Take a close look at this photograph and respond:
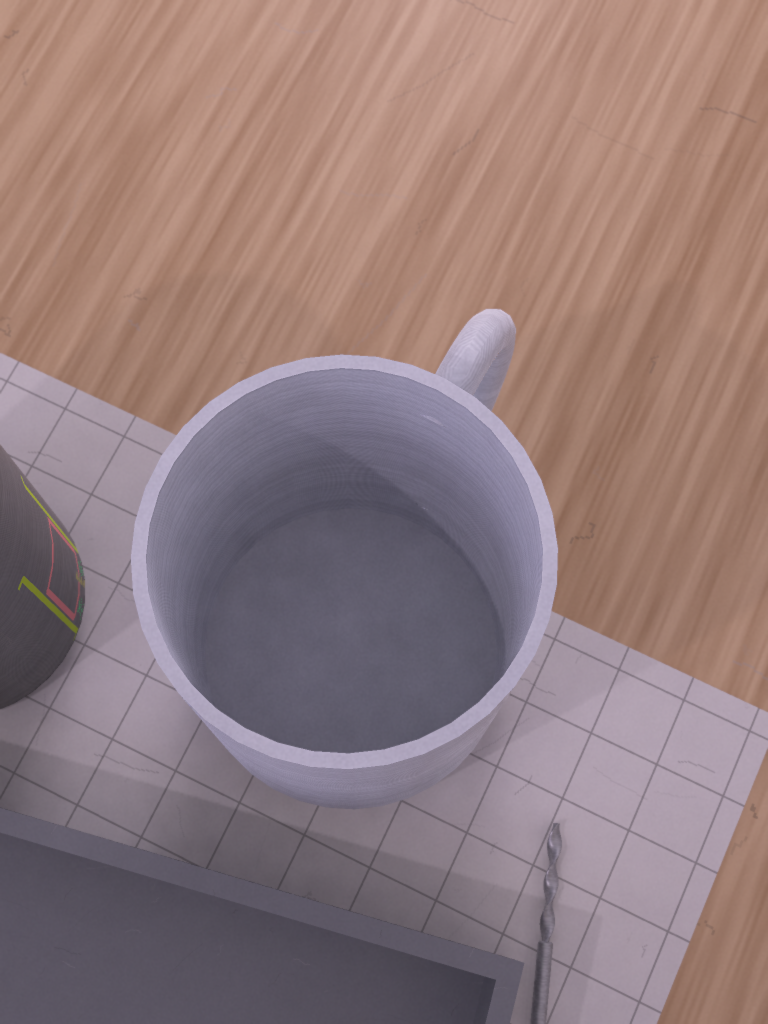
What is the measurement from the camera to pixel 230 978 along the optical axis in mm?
357

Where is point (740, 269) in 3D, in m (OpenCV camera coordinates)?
(0.107, -0.073, 0.417)

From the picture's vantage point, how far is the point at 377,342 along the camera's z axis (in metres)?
0.410

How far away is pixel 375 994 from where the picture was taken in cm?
35.6

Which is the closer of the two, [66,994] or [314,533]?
[66,994]

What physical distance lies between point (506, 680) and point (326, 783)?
5.3 centimetres

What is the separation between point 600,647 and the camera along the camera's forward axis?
385mm

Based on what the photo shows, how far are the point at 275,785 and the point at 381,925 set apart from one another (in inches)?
1.77

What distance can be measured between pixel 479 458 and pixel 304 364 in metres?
0.045

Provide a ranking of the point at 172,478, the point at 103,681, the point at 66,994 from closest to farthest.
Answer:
1. the point at 172,478
2. the point at 66,994
3. the point at 103,681

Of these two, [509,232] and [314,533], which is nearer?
[314,533]

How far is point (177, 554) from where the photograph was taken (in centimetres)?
31.6

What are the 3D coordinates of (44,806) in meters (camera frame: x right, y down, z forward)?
(-0.090, 0.078, 0.371)

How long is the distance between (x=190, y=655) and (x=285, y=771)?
0.192ft

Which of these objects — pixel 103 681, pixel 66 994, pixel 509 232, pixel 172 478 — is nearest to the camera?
pixel 172 478

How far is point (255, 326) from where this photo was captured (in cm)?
41.1

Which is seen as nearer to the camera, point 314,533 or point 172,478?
point 172,478

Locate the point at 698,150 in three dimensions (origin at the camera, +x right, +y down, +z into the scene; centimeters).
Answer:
(9.7, -11.1, 42.8)

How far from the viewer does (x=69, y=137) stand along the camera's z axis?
0.427 metres

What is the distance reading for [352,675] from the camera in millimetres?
378

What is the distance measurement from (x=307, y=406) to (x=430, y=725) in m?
0.108

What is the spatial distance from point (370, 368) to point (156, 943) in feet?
0.547

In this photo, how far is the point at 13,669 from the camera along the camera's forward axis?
34.9 centimetres
